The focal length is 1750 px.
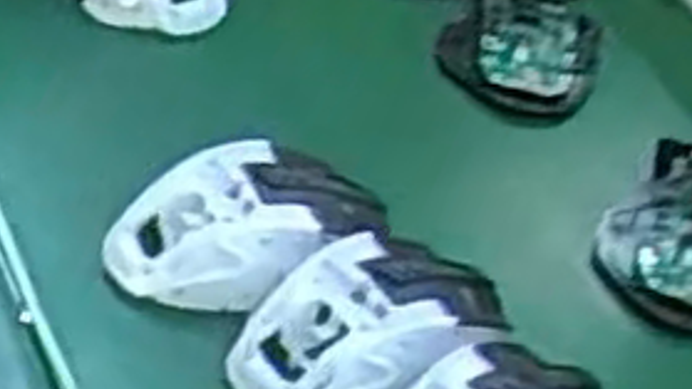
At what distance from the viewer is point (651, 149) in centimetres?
78.1

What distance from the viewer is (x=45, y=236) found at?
0.760 m

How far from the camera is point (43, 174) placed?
30.06 inches

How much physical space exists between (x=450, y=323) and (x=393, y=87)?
7.64 inches

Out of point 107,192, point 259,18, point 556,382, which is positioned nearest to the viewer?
point 556,382

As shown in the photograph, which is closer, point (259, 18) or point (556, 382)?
point (556, 382)

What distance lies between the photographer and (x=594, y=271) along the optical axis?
0.745 meters

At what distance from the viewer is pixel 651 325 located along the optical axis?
2.356 ft

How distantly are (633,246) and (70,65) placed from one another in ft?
0.863

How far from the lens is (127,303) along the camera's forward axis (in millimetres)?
672

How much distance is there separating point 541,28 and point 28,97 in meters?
0.246

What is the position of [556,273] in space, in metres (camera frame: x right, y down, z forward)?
(0.087, 0.033, 0.739)

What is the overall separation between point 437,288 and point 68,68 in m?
0.228

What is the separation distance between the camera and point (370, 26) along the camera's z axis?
2.760 feet

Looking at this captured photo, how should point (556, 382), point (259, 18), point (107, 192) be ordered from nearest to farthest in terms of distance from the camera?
point (556, 382), point (107, 192), point (259, 18)

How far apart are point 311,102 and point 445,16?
0.090 m

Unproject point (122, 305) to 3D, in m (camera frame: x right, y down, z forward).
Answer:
(-0.086, 0.043, 0.673)

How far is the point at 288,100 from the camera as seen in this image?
80.3 cm

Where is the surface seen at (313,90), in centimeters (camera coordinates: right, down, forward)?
(-1.5, -4.8, 81.1)

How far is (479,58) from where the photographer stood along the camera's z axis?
82.7 cm

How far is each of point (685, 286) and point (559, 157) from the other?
9.0 cm

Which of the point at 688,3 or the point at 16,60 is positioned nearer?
the point at 16,60
